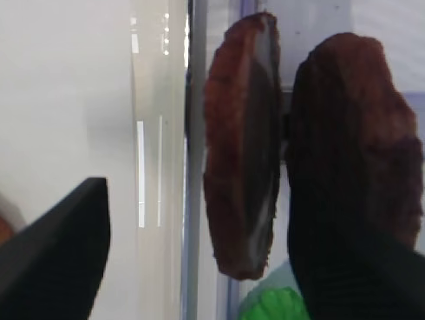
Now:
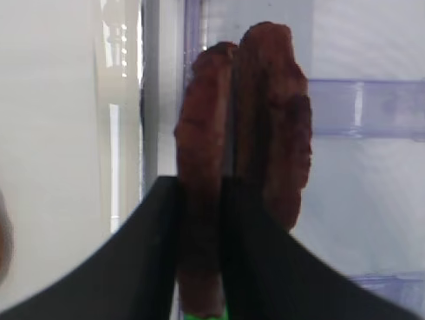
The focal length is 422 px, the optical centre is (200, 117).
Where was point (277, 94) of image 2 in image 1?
[378, 136]
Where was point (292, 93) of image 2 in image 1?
[400, 136]
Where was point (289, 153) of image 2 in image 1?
[393, 215]
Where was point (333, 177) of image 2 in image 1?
hidden
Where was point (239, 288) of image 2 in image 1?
on the gripper
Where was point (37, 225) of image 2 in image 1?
hidden
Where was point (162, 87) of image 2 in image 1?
hidden
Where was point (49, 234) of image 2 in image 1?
hidden
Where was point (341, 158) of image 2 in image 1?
hidden
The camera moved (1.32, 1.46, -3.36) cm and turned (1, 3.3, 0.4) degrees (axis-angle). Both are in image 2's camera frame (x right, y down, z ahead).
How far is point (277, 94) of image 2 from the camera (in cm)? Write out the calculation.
Same point in image 1: (378, 136)
Lens distortion: small
Corrected for the turn = (378, 136) rotated by (-1, -3.3, -0.4) degrees = (350, 142)
Disparity in x = 350 - 277 = 73 px
Pixels from centre = 350 - 200 = 150 px
Depth = (focal length · move right - pixels from centre · move ahead) / disparity = (422 · 1.32 - 150 · (-3.36)) / 73 = (557.04 - (-504)) / 73 = 1061.04 / 73 = 14.5 cm
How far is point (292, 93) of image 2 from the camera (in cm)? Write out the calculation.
Same point in image 1: (400, 136)
Lens distortion: small
Corrected for the turn = (400, 136) rotated by (-1, -3.3, -0.4) degrees = (371, 142)
Disparity in x = 371 - 292 = 79 px
Pixels from centre = 371 - 200 = 171 px
Depth = (focal length · move right - pixels from centre · move ahead) / disparity = (422 · 1.32 - 171 · (-3.36)) / 79 = (557.04 - (-574.56)) / 79 = 1131.6 / 79 = 14.3 cm
